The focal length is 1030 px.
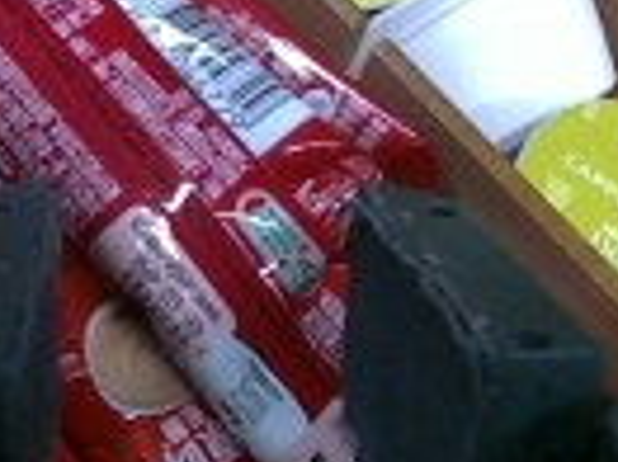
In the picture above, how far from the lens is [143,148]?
109 millimetres

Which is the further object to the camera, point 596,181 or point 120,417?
point 596,181

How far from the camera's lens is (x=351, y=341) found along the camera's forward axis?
0.348 ft

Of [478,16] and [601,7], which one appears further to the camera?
[601,7]

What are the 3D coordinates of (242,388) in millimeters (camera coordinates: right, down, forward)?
(-7, 16, 106)

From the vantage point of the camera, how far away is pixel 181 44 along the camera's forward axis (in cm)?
11.8

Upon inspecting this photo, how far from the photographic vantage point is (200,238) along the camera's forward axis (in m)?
0.106

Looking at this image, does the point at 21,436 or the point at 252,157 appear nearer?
the point at 21,436

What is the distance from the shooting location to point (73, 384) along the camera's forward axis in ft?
0.352

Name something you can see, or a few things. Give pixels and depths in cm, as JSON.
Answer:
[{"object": "white cup", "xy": [511, 16], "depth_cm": 15.6}]

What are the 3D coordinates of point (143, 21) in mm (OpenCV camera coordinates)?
(-19, -25, 118)

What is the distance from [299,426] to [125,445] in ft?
0.060

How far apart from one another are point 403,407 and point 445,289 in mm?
11

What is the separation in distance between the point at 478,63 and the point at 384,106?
1.29 inches

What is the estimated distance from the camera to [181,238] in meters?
0.106

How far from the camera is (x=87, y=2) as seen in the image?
116 millimetres

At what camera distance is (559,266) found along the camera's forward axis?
0.390ft
